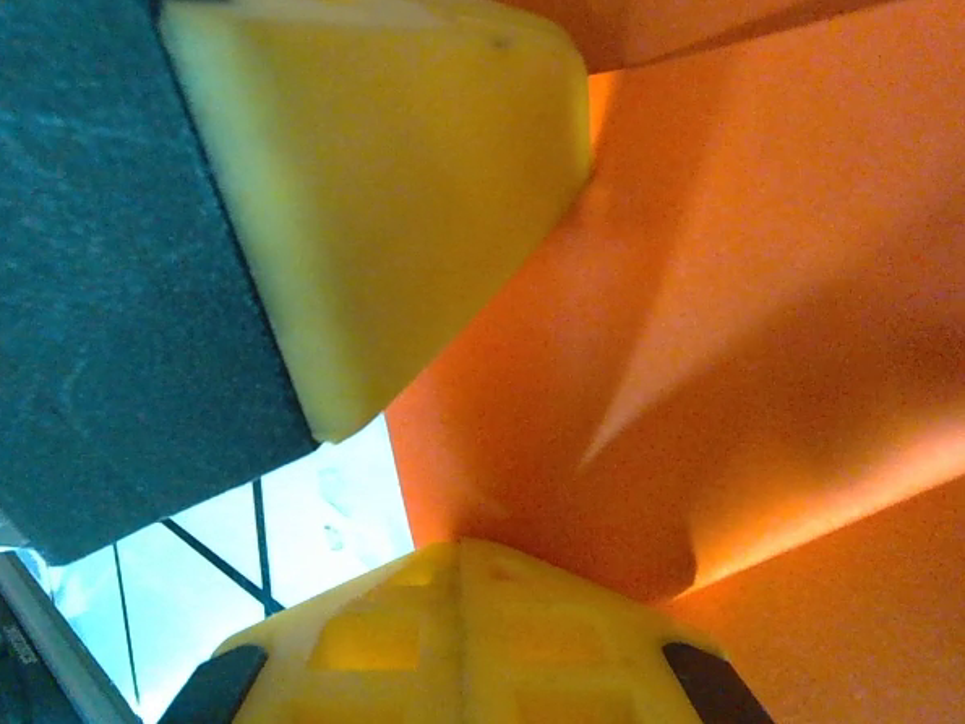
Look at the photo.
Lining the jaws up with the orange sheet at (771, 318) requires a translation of one inch right and two inches up.
